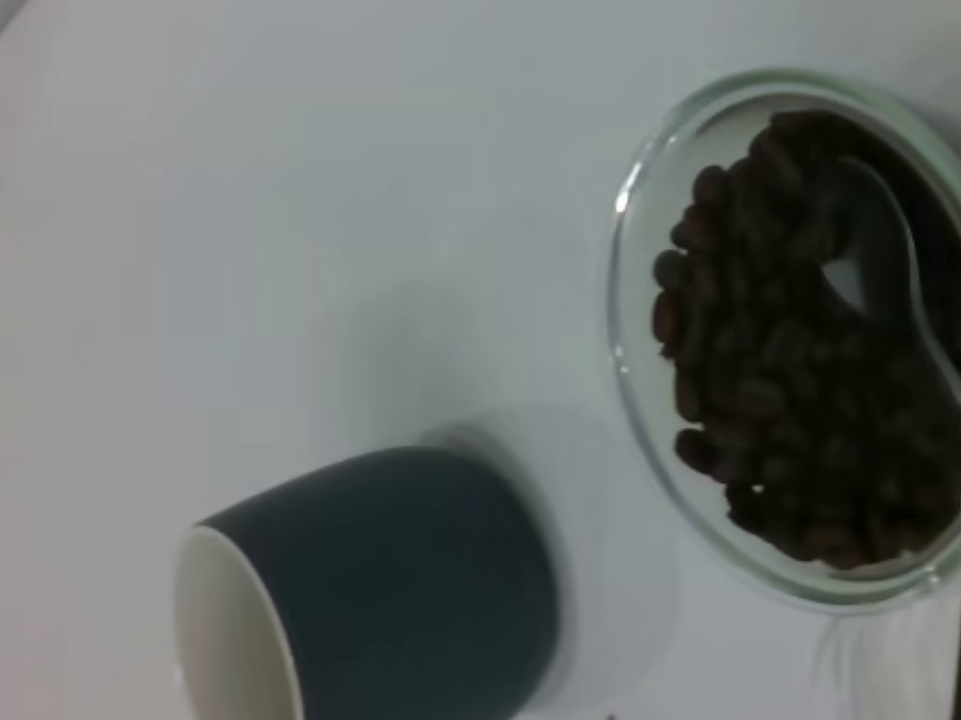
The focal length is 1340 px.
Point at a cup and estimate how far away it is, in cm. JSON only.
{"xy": [365, 617], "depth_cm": 35.1}
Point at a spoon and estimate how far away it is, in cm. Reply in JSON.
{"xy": [871, 274], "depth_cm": 21.4}
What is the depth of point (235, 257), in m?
0.509
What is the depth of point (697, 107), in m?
0.224
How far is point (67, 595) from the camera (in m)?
0.713
